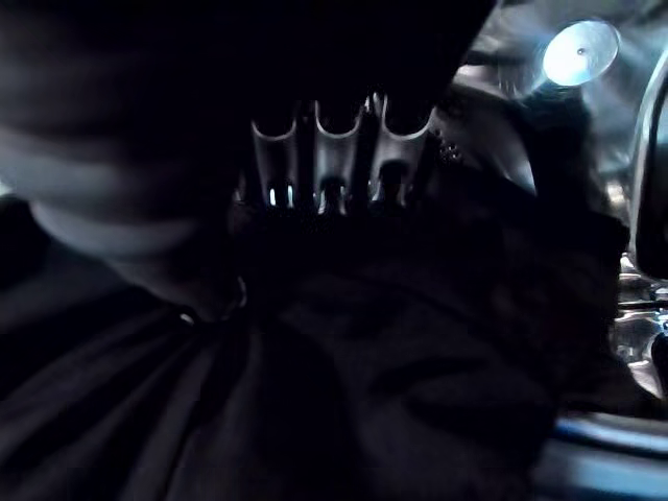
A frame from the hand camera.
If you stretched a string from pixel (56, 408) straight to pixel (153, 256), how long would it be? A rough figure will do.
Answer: About 0.05 m
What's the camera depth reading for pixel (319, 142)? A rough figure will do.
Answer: About 0.08 m
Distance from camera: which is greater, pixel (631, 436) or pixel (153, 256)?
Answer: Pixel (631, 436)
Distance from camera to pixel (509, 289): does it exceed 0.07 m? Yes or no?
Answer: Yes
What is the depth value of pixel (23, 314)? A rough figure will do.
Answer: About 0.09 m
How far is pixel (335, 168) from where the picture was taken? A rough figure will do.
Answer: About 0.09 m
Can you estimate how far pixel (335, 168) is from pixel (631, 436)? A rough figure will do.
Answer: About 0.11 m
